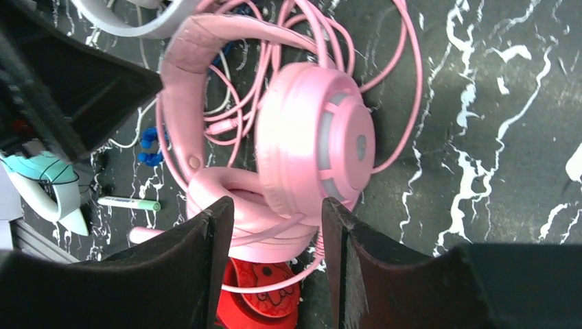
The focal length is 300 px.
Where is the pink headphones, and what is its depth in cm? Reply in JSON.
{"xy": [313, 138], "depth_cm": 15.7}
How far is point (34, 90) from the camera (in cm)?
13.3
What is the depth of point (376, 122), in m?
0.234
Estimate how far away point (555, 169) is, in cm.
18.8
